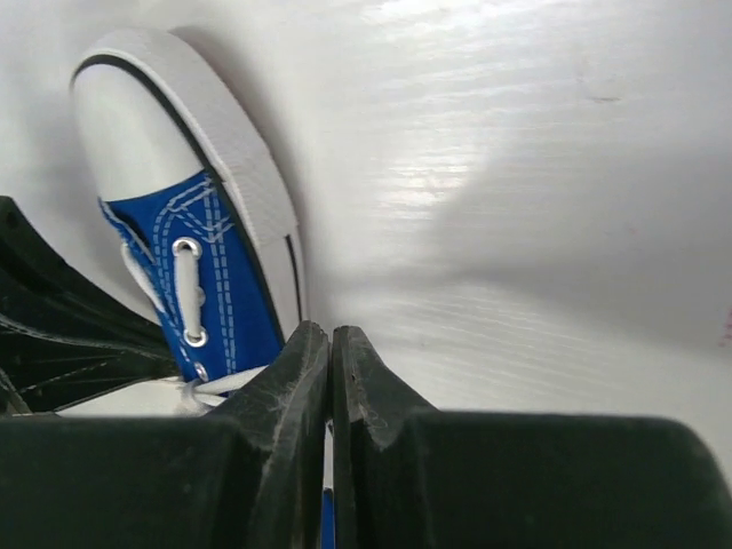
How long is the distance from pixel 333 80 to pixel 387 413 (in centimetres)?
11.8

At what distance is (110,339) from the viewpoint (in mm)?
231

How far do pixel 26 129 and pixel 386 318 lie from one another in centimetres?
24.3

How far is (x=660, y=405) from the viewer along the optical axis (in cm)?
15.3

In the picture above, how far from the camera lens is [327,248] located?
194 millimetres

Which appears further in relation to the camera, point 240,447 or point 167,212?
point 167,212

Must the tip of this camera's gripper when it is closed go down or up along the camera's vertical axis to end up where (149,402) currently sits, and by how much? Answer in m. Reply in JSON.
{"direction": "down", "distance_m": 0.071}

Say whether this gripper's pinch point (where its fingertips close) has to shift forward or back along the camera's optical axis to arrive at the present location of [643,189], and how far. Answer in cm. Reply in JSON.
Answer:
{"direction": "back", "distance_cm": 1.9}

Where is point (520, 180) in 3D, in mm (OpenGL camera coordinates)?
(45, 27, -145)

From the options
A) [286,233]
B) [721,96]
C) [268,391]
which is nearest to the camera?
[268,391]

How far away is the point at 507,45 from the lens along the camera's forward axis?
0.430 feet

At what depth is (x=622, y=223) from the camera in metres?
0.14

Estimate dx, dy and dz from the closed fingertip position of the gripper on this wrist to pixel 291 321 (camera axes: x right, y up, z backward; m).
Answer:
(-0.018, -0.001, -0.040)

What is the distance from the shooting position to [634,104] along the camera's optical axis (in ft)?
0.40

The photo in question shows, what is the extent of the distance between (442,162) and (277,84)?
0.07 metres

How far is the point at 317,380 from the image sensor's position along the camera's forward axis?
4.11 inches

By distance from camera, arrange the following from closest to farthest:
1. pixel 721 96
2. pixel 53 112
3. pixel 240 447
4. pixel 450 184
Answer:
pixel 240 447
pixel 721 96
pixel 450 184
pixel 53 112

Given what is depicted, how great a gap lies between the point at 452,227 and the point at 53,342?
0.18 m

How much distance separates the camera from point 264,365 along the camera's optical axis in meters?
0.18

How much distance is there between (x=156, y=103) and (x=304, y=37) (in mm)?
52

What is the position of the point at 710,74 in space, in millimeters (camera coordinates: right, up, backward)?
(77, 45, -113)

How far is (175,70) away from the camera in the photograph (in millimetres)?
152

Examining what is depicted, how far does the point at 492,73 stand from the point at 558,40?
1.8 centimetres

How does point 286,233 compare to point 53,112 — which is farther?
point 53,112

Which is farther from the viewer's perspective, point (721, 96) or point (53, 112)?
point (53, 112)

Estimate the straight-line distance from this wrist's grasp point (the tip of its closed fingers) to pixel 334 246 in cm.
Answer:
5.2

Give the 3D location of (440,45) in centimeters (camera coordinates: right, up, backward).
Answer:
(2.1, 6.5, -13.9)
